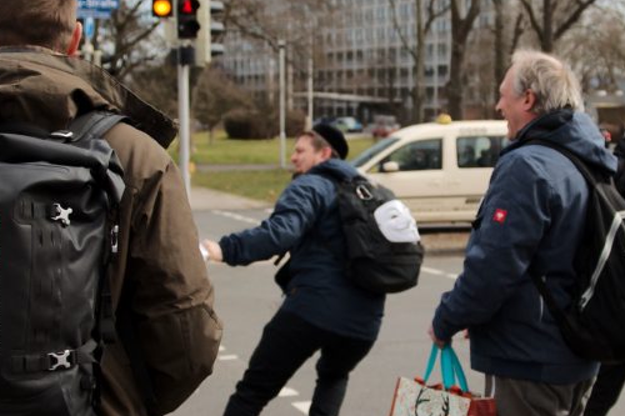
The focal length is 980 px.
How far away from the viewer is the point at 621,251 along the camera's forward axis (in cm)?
295

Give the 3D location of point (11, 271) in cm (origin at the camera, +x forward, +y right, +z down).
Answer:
(171, -51, 11)

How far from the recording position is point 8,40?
2.13m

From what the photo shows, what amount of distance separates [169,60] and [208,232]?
159 inches

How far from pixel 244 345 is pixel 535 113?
4.97m

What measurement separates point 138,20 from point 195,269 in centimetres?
2891

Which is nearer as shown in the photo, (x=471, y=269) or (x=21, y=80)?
(x=21, y=80)

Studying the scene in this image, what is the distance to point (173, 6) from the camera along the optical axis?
12517mm

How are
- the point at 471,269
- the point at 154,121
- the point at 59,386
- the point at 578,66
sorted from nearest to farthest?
1. the point at 59,386
2. the point at 154,121
3. the point at 471,269
4. the point at 578,66

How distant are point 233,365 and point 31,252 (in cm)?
544

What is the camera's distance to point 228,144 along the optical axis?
5843 cm

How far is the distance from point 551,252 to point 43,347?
1726 millimetres

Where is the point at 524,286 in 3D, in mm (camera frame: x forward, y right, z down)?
(3001, 655, 244)

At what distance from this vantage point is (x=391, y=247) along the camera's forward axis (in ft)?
13.7

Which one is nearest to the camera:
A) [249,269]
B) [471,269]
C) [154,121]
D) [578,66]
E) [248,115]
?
[154,121]

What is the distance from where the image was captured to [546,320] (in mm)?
2977

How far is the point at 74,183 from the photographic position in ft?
5.74

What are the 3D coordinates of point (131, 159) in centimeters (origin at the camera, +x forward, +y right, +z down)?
(198, -36, -10)

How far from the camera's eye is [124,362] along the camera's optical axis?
79.1 inches

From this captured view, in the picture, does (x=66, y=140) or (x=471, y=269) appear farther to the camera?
(x=471, y=269)

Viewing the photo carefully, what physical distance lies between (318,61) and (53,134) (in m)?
34.8

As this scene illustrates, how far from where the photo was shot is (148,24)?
30.2 meters

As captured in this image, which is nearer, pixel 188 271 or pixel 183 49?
pixel 188 271
